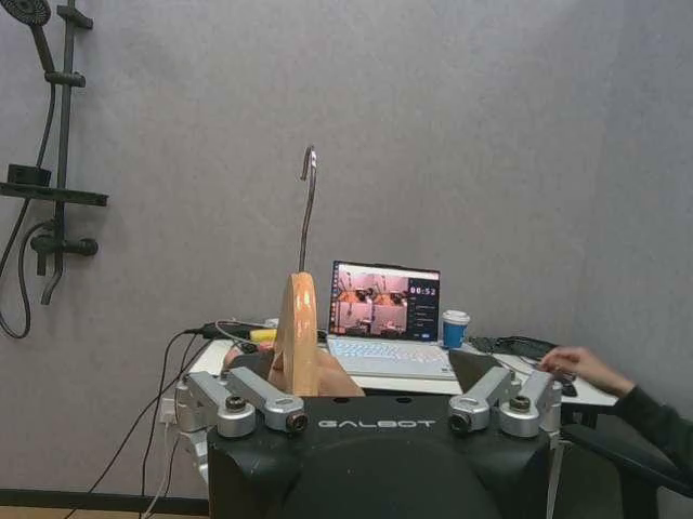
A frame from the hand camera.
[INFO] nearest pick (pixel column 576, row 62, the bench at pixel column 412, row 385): The bench at pixel column 412, row 385
